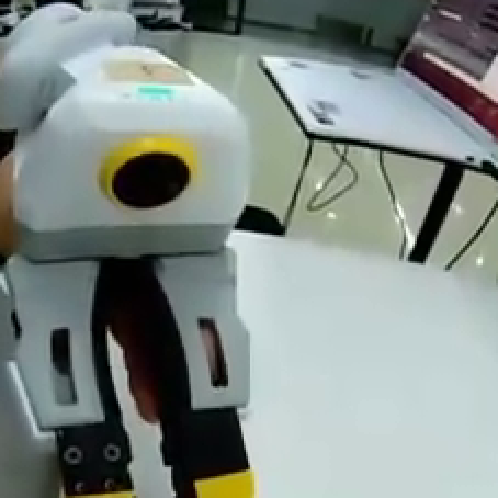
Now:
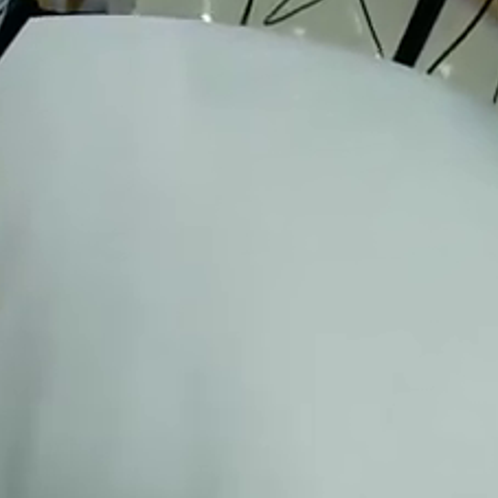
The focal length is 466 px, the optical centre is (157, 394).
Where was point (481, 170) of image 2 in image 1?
[485, 358]
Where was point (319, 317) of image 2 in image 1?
[375, 489]
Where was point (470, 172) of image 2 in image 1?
[477, 362]
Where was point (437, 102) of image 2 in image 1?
[454, 300]
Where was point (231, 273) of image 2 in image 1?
[320, 462]
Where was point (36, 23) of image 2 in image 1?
hidden
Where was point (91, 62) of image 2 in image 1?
hidden
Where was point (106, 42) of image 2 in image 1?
hidden
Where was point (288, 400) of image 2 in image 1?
out of view
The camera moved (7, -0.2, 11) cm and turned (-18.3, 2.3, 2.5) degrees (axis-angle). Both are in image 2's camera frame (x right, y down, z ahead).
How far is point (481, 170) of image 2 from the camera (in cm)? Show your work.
Same point in image 1: (485, 358)
Lens distortion: too large to triangulate
Estimated depth ≈ 26.3 cm
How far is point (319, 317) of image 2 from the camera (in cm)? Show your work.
Same point in image 1: (375, 489)
Lens distortion: too large to triangulate
Estimated depth ≈ 20.4 cm
